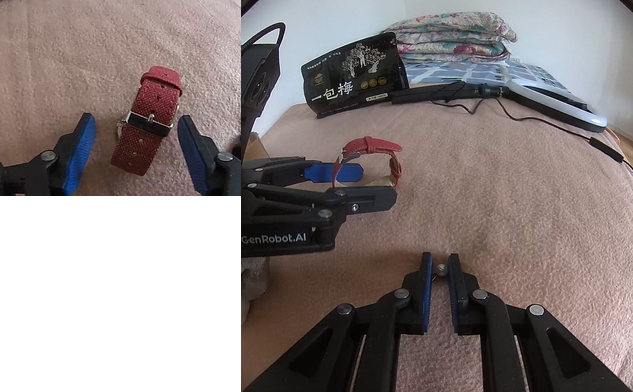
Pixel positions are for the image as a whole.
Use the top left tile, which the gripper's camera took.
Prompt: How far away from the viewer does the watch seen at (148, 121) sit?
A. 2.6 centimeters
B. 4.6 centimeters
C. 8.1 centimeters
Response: C. 8.1 centimeters

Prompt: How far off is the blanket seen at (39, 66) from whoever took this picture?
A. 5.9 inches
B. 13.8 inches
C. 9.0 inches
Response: A. 5.9 inches

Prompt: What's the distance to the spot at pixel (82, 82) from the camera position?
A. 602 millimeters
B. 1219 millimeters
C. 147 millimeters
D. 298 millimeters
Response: C. 147 millimeters

